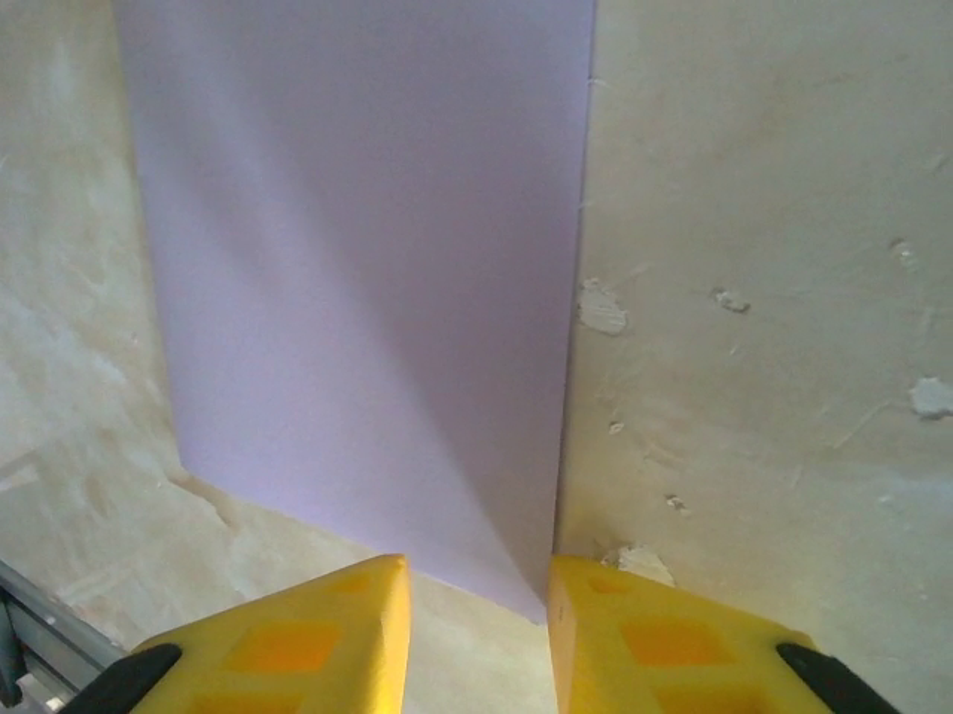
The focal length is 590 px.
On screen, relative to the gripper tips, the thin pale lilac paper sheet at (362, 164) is higher.
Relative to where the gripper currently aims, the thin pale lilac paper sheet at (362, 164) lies 18 mm to the left and 61 mm up.
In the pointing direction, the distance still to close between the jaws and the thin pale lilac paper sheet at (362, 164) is 27 mm.
